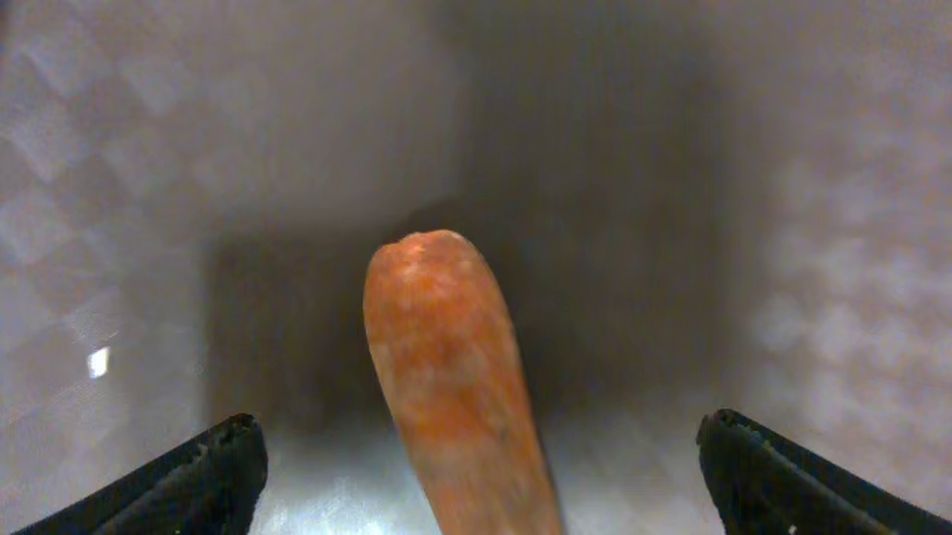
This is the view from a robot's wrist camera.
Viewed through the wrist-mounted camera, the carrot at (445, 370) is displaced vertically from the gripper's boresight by 1.4 centimeters up.
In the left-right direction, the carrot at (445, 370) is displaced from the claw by 0.6 centimeters to the left.
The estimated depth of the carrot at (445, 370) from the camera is 9.3 centimeters.
